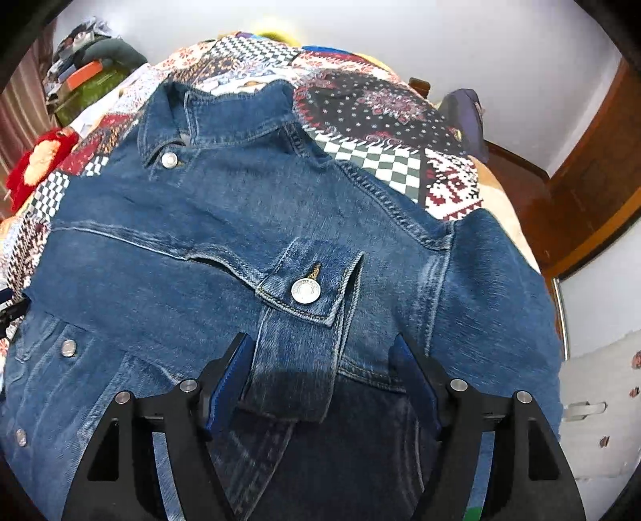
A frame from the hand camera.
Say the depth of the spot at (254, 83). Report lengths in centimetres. 26.6cm, roughly.
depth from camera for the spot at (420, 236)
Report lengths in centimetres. Maybe 18.1cm.
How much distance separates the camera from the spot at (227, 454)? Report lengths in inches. 3.8in.
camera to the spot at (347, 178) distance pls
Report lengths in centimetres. 19.9cm or so.
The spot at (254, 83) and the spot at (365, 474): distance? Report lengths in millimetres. Close to 424mm.
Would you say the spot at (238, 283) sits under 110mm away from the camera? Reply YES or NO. NO
